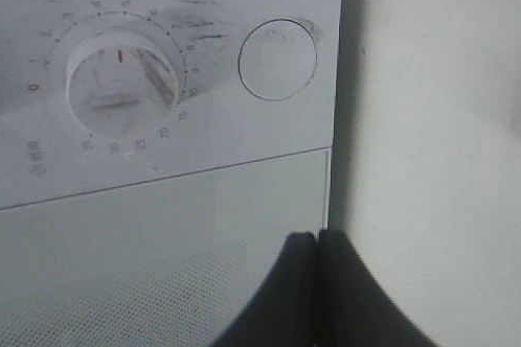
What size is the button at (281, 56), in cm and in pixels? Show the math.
Real size: about 3.5 cm
Opposite edges: (248, 90), (306, 32)
Size in pixels = sqrt((306 - 248)^2 + (90 - 32)^2) = 82 px
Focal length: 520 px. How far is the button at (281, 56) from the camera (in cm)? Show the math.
Distance from the camera = focal length * real size / size in pixels = 520 * 3.5 / 82 = 22.2 cm
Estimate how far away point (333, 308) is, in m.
0.085
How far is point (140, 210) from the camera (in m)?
0.223
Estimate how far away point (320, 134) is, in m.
0.247
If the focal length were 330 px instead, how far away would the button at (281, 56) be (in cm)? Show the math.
Distance from the camera = focal length * real size / size in pixels = 330 * 3.5 / 82 = 14.1 cm
